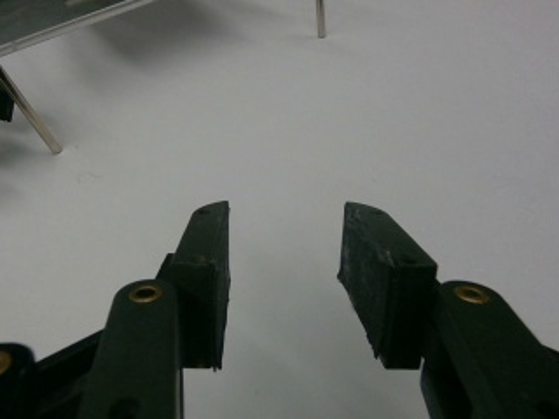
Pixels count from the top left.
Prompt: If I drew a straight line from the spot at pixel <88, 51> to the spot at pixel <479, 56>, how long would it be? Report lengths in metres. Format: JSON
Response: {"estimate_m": 0.307}

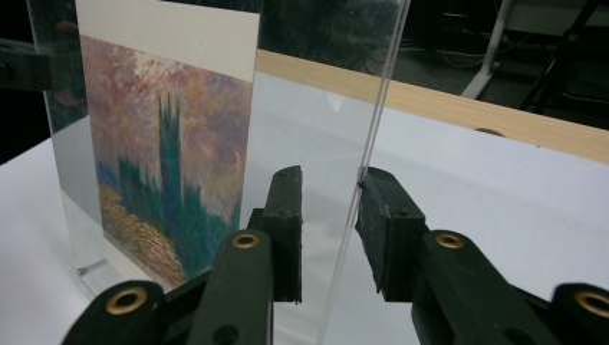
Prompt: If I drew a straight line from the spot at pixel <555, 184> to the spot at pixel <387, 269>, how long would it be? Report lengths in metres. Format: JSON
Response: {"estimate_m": 0.332}

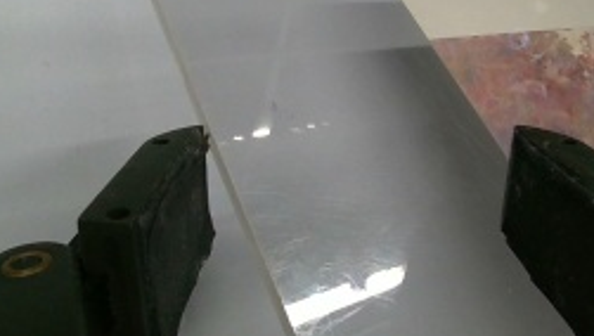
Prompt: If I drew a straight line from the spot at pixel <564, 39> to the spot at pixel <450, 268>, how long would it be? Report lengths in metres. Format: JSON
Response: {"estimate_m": 0.082}

